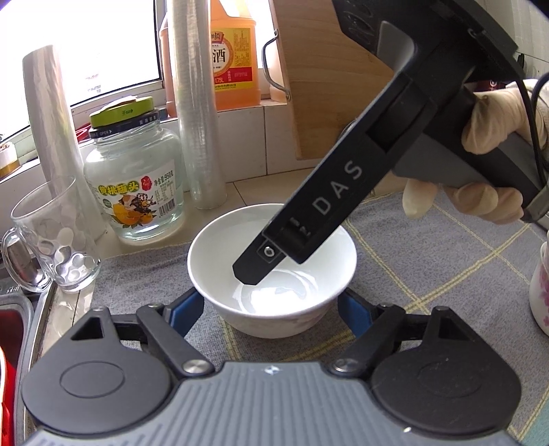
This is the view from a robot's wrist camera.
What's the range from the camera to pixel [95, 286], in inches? 7.9 inches
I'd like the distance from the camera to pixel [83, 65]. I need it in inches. 11.8 inches
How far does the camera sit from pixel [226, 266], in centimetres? 18.4 centimetres
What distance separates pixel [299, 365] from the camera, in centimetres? 5.7 centimetres
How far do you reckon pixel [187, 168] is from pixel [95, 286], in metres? 0.169 metres
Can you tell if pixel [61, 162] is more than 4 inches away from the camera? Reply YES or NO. YES
